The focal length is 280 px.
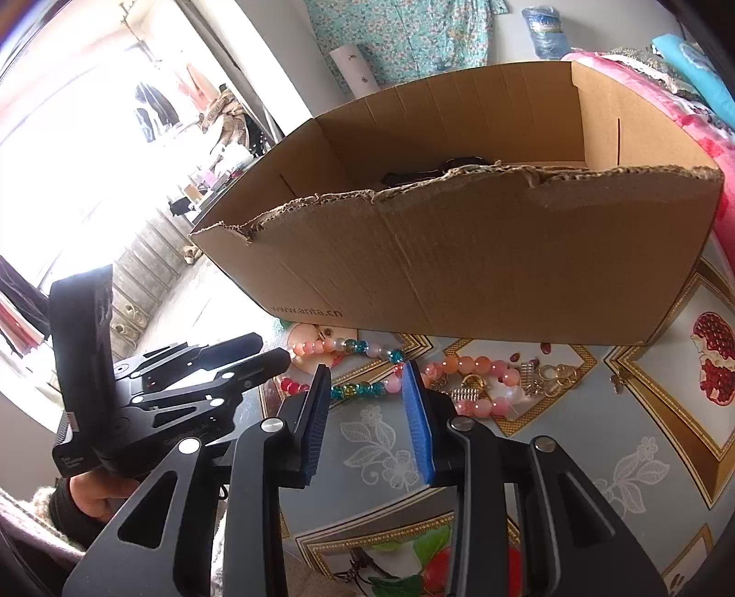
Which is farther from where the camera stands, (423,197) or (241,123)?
(241,123)

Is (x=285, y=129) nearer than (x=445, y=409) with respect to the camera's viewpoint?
No

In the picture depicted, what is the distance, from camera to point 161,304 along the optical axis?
1923 mm

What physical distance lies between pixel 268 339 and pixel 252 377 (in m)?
0.090

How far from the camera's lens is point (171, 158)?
1.854 meters

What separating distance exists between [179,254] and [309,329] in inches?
97.48

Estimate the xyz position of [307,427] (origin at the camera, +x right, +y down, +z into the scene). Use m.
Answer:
(-0.018, 0.038, 0.079)

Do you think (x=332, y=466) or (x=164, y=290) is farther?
(x=164, y=290)

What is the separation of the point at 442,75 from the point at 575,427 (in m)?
0.302

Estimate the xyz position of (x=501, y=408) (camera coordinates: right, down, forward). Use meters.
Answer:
(0.071, 0.055, 0.126)

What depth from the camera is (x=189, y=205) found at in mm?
1339

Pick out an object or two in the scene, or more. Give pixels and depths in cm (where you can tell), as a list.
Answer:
- dark watch (432, 172)
- box (505, 266): 10.3 cm

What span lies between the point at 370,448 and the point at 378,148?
306 mm

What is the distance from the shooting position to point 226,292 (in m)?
0.342

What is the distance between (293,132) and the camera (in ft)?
0.852

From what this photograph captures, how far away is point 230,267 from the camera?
0.633 feet

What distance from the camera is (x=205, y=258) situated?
1.920 m

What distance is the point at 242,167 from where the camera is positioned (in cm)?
139.6
